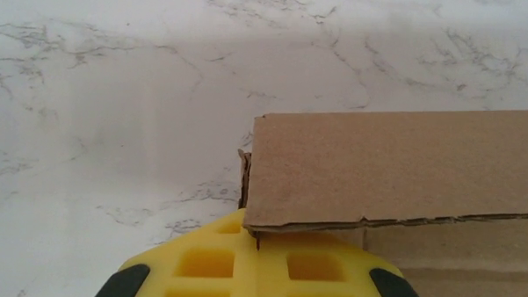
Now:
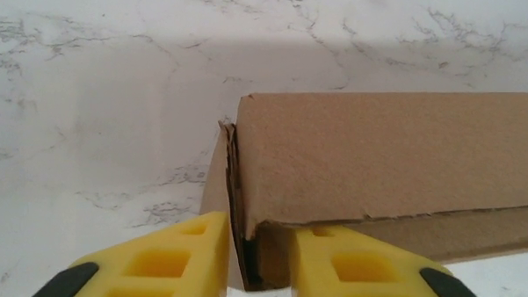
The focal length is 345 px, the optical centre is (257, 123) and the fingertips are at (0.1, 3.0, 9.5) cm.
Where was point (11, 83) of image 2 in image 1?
[33, 90]
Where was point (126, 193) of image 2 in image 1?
[147, 209]
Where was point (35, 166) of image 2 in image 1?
[55, 178]
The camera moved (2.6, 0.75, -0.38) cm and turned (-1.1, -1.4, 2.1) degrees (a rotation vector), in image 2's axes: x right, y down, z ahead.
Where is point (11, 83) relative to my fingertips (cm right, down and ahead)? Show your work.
In image 1: (33, 90)
Lens distortion: small
With the camera's turn undone = (33, 90) rotated by (1.1, 1.4, -2.1) degrees = (43, 92)
Shift in x = 43 − 11 = 32 px
Pixels from centre = 43 − 257 = -214 px
Depth = (focal length × move right − pixels from centre × move ahead) / shift = (345 × 2.6 − (-214) × (-0.38)) / 32 = (897 − 81.32) / 32 = 815.68 / 32 = 25.5 cm
Right of the camera ≈ -18.4 cm
Down from the camera ≈ -3.0 cm
Offset = (right, down, depth) − fingertips = (-18.4, -3.0, 25.5) − (0.1, 3.0, 9.5) = (-18.5, -6.0, 16.0) cm
Would closing now pinch that exact spot? no
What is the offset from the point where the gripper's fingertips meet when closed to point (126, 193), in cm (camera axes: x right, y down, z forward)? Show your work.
In image 1: (147, 209)
Lens distortion: small
With the camera's turn undone = (147, 209) rotated by (1.1, 1.4, -2.1) degrees = (160, 205)
Shift in x = 160 − 126 = 34 px
Pixels from centre = 160 − 257 = -97 px
Depth = (focal length × move right − pixels from centre × move ahead) / shift = (345 × 2.6 − (-97) × (-0.38)) / 34 = (897 − 36.86) / 34 = 860.14 / 34 = 25.3 cm
Right of the camera = (x − centre x) × depth / focal length = (126 − 257) × 25.3 / 345 = -9.6 cm
Down from the camera = (y − centre y) × depth / focal length = (193 − 123) × 25.3 / 345 = 5.1 cm
Offset = (right, down, depth) − fingertips = (-9.6, 5.1, 25.3) − (0.1, 3.0, 9.5) = (-9.7, 2.1, 15.8) cm
Would closing now pinch that exact spot? no
